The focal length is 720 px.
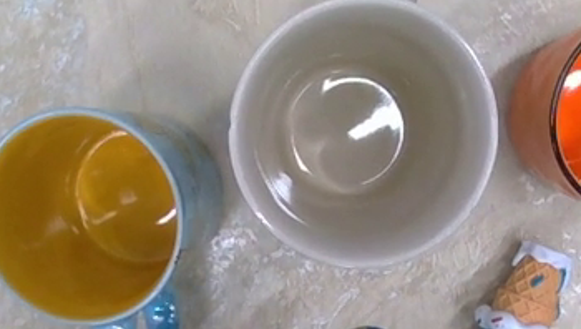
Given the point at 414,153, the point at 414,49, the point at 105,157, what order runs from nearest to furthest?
the point at 414,49 < the point at 414,153 < the point at 105,157

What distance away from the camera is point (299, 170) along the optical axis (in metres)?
0.381

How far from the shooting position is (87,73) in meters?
0.390

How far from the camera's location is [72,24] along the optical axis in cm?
39.0

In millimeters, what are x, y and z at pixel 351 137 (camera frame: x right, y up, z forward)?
(32, 13, 381)

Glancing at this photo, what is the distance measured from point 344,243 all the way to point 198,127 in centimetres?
15.0

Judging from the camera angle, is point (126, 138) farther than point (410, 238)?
Yes

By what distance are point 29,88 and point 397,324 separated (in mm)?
239

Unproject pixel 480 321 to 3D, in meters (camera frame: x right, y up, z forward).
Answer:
(0.099, -0.082, 0.365)

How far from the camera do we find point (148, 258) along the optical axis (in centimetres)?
37.9

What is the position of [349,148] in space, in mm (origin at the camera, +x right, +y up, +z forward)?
(31, 7, 382)

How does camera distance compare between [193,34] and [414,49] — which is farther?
[193,34]

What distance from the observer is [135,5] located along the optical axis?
0.387 m

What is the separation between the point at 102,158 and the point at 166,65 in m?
0.060

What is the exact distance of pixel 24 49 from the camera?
15.42 inches

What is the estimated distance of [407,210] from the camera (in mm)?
292

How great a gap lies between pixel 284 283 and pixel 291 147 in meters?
0.075

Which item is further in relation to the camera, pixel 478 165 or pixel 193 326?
pixel 193 326

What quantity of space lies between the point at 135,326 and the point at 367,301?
0.463ft

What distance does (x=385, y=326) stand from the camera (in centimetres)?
39.0

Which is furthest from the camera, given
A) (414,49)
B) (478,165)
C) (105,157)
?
(105,157)

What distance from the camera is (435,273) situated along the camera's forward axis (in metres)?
0.387

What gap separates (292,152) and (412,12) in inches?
5.83
